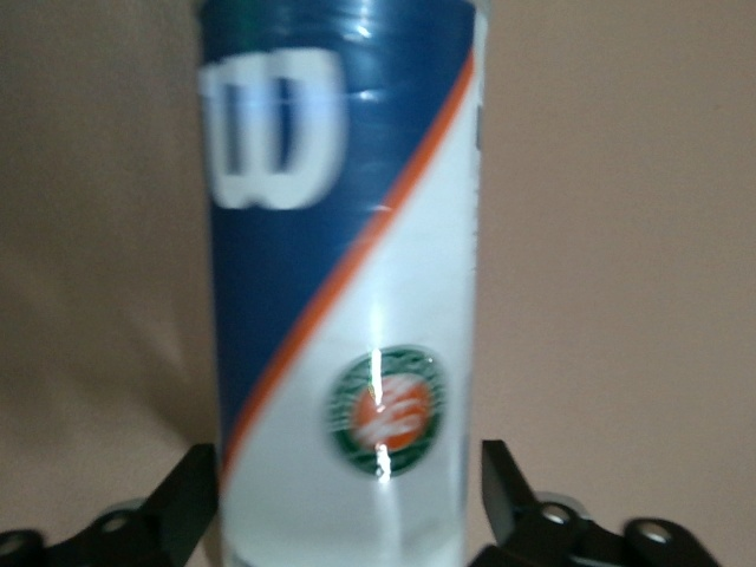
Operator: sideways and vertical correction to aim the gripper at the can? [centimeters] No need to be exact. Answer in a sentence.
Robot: In its own frame, the gripper should go toward the can by 0 centimetres right and 7 centimetres up.
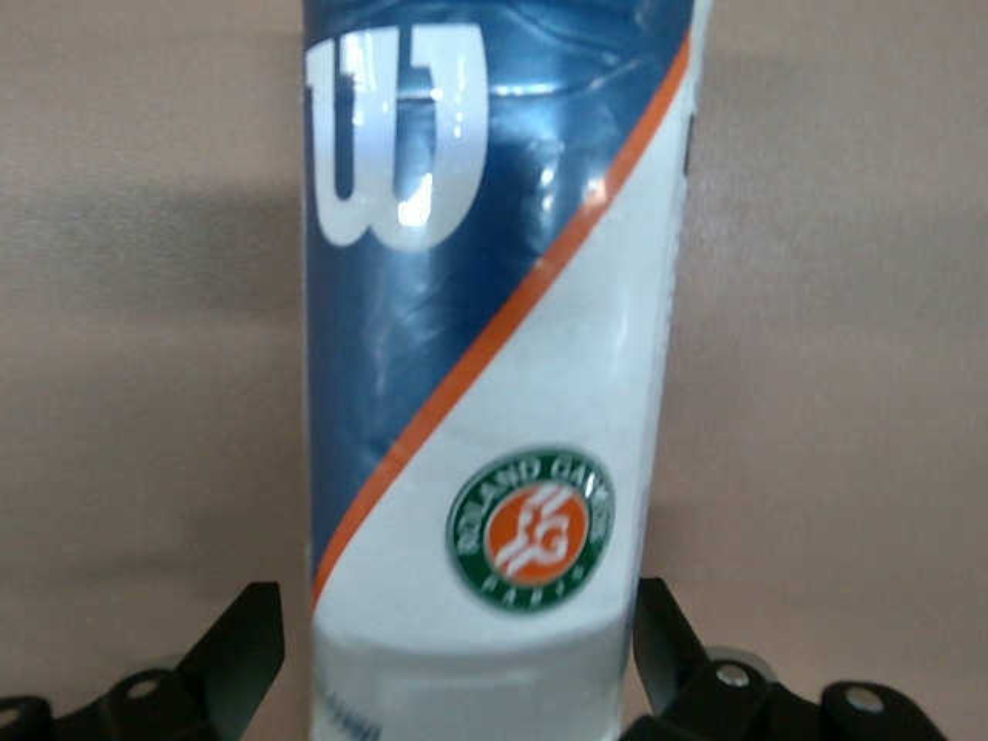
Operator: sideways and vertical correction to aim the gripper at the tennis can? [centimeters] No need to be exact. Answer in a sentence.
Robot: In its own frame, the gripper should go toward the tennis can by 1 centimetre right and 7 centimetres up.
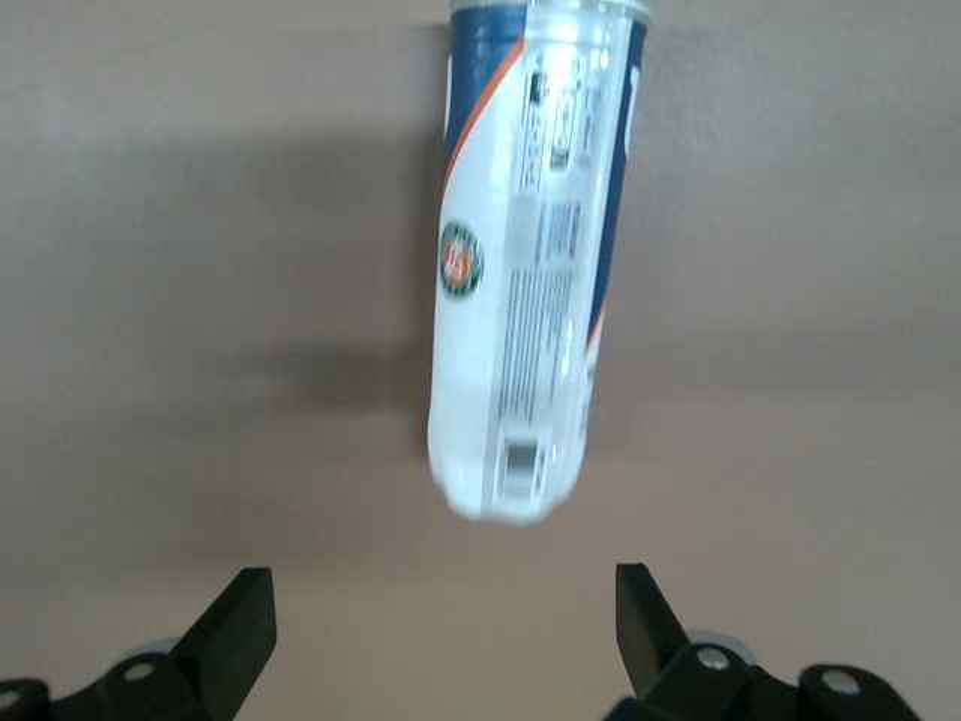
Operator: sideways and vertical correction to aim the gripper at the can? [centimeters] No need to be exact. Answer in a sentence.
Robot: In its own frame, the gripper should go toward the can by 3 centimetres right and 8 centimetres up.
